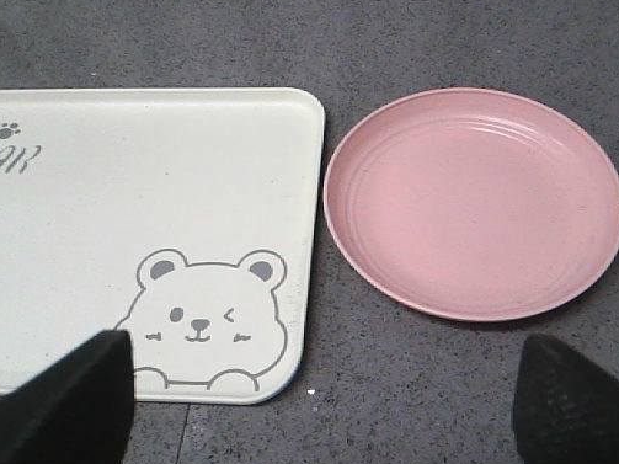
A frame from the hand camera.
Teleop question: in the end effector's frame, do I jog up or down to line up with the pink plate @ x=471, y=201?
down
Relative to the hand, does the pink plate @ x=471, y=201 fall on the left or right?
right
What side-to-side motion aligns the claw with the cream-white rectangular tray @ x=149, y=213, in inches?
left 5.2
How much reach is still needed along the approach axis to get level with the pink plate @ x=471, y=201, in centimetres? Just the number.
31.4
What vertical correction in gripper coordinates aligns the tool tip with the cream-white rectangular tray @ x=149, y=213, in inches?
down 3.4
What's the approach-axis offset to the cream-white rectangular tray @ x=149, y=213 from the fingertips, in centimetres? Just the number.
32.8
